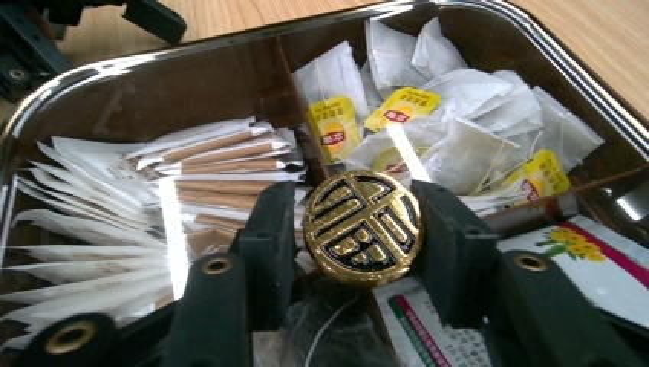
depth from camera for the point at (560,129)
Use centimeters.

15.1cm

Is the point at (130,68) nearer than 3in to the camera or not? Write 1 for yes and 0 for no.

0

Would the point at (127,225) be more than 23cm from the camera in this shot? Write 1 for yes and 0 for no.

0

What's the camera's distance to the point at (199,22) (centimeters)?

27.7cm

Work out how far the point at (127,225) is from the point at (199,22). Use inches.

8.4in

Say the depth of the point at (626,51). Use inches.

9.7in

